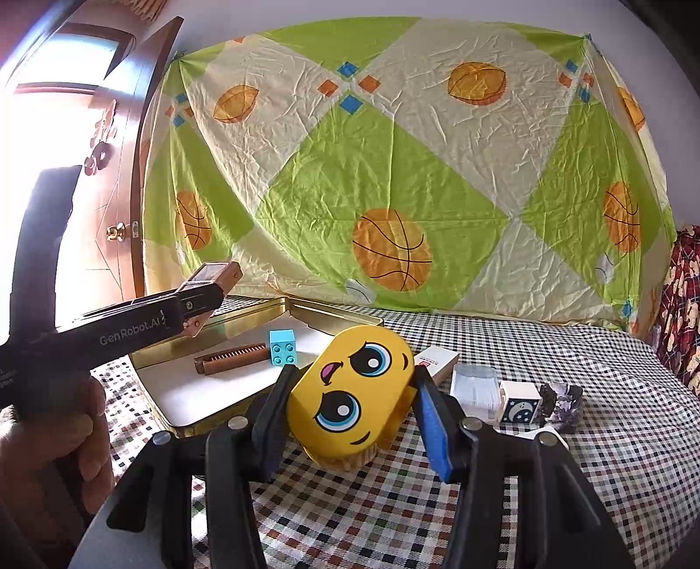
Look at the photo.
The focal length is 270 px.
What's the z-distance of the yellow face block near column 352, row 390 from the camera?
It's about 0.10 metres away.

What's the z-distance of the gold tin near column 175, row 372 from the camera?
It's about 0.27 metres away.

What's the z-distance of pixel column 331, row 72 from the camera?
It's about 0.43 metres away.

